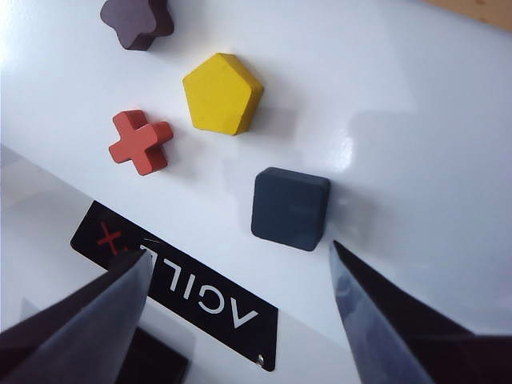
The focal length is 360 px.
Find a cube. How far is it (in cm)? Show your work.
Location: (290, 208)
Endpoints: (282, 244), (296, 171)
Size in pixels = √((296 - 282)² + (244 - 171)²) = 74 px
Real size ≈ 3.4 cm
Distance from the camera = focal length · real size / size in pixels = 360 · 3.4 / 74 = 16.5 cm
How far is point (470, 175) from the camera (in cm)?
14.1
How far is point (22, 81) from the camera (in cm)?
21.9
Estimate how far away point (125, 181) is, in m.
0.211
